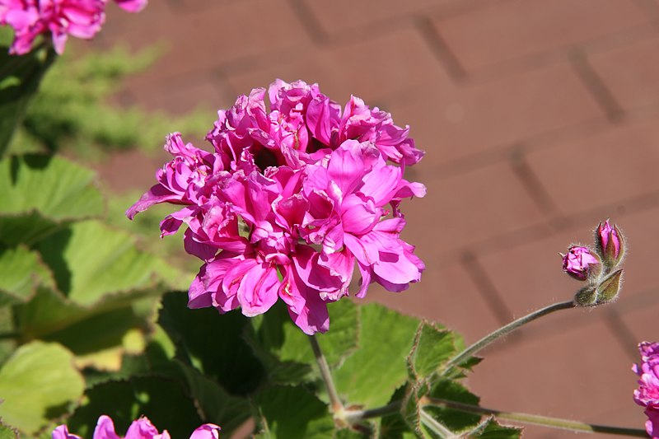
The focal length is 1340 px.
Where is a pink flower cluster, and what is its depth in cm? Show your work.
Position in the image: (292, 203)
Edges: (128, 216), (422, 189)
Apparent size = √((422 - 128)² + (216 - 189)²) = 295 px
Actual size ≈ 9.1 cm
Depth = focal length · actual size / apparent size = 1340 · 9.1 / 295 = 41.3 cm
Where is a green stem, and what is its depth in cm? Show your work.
Position in the image: (535, 419)
Edges: (420, 401), (646, 436)
Apparent size = √((646 - 420)² + (436 - 401)²) = 229 px
Actual size ≈ 7.4 cm
Depth = focal length · actual size / apparent size = 1340 · 7.4 / 229 = 43.3 cm
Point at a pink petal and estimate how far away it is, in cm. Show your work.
Position in the image: (304, 303)
Edges: (283, 268), (321, 331)
Apparent size = √((321 - 283)² + (331 - 268)²) = 74 px
Actual size ≈ 2.3 cm
Depth = focal length · actual size / apparent size = 1340 · 2.3 / 74 = 41.6 cm
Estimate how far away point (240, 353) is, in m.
0.512
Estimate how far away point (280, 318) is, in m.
0.487
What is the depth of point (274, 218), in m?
0.412
